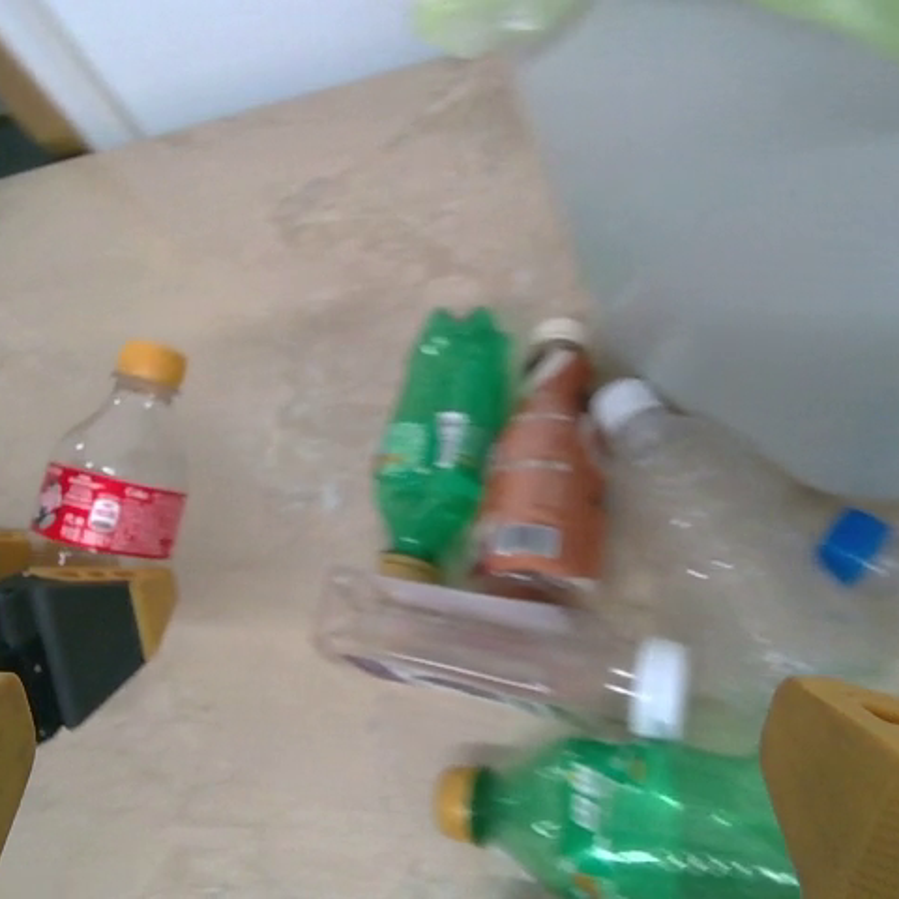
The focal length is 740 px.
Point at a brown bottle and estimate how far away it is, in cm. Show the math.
Pixel: (542, 519)
Endpoints: (492, 458), (595, 463)
Span in pixels = sqrt((595 - 492)**2 + (463 - 458)**2) = 103 px
Physical span ~ 4.8 cm
Distance from the camera = focal length * physical span / span in pixels = 740 * 4.8 / 103 = 34.5 cm
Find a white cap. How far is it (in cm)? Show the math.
Pixel: (663, 665)
Endpoints: (654, 736), (666, 640)
Span in pixels = sqrt((666 - 654)**2 + (736 - 640)**2) = 97 px
Physical span ~ 3.7 cm
Distance from the camera = focal length * physical span / span in pixels = 740 * 3.7 / 97 = 28.2 cm
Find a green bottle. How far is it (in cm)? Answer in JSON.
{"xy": [643, 819], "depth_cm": 26.1}
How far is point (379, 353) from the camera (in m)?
0.480
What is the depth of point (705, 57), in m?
0.169
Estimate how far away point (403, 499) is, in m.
0.389
